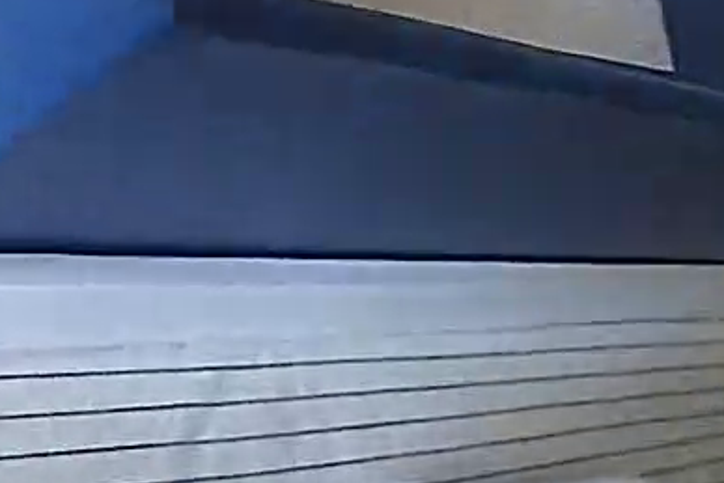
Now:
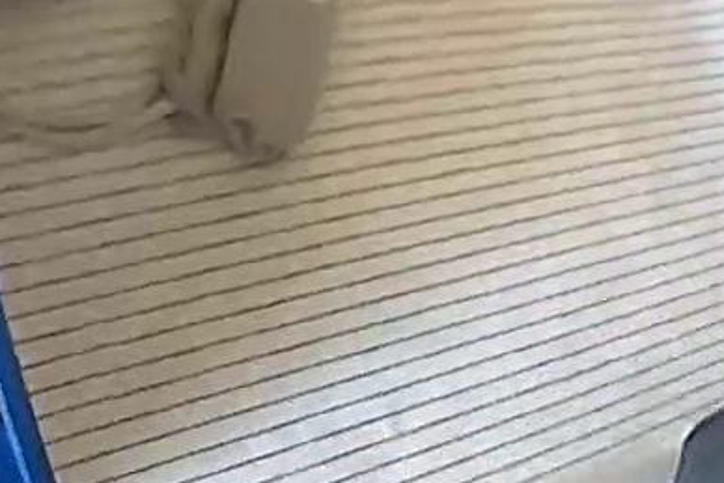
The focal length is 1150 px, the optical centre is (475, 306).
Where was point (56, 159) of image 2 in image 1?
out of view
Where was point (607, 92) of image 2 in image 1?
out of view
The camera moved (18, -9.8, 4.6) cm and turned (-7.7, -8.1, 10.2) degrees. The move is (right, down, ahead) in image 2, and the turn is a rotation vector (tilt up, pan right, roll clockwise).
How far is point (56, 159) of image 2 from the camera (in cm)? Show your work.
In image 1: out of view, so can't triangulate
Estimated depth ~ 21.6 cm
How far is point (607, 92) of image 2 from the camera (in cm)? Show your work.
In image 1: out of view, so can't triangulate
Estimated depth ~ 30.6 cm
